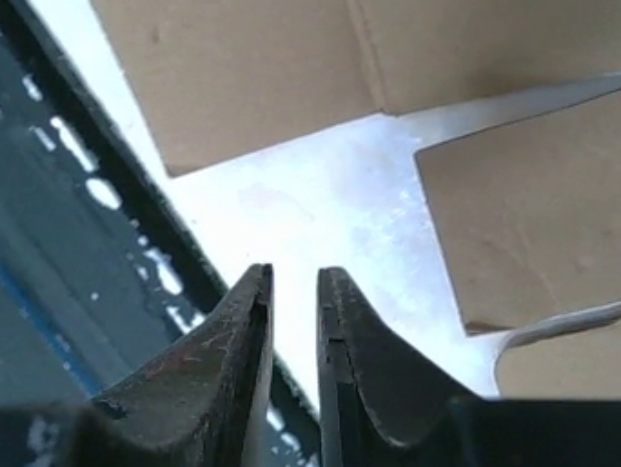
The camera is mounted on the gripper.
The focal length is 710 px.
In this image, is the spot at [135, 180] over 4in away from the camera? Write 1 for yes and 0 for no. 1
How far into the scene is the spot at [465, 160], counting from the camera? 7.1in
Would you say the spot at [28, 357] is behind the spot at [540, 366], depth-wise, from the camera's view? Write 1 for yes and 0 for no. 1
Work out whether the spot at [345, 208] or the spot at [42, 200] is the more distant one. the spot at [42, 200]
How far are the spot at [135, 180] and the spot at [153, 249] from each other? 0.9in
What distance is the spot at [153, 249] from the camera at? 9.0in
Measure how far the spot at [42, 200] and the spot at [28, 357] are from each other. 2.8in
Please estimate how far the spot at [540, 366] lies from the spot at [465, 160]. 2.6in
